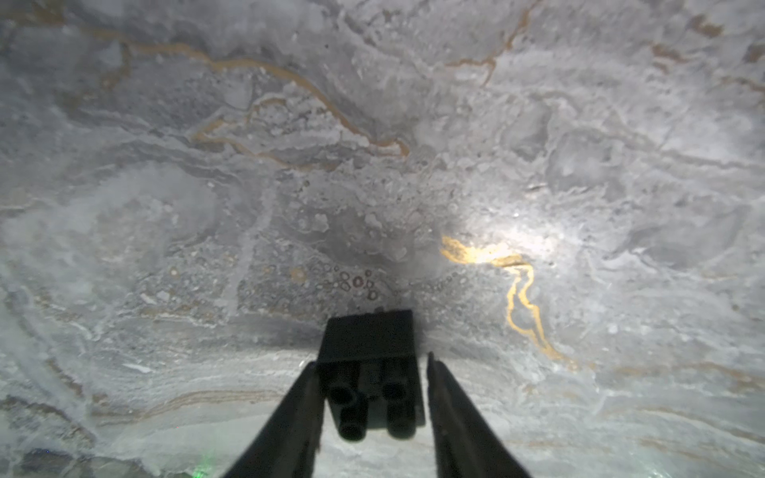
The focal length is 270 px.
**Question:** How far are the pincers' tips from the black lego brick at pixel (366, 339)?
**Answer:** 1.7 cm.

